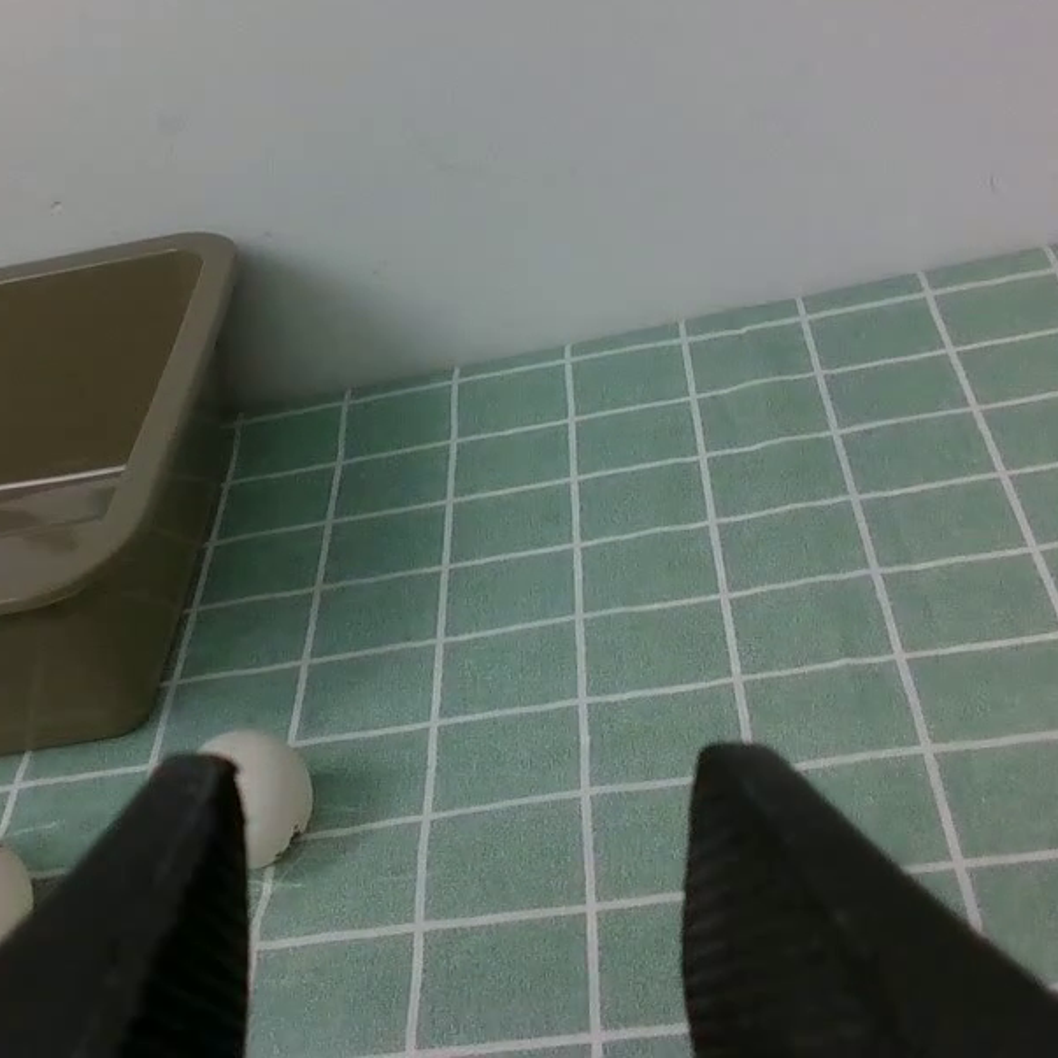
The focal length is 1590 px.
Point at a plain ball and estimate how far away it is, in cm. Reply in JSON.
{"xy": [269, 765], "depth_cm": 46.0}
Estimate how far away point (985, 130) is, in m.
0.612
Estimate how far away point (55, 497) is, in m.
0.676
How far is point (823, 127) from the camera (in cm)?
61.4
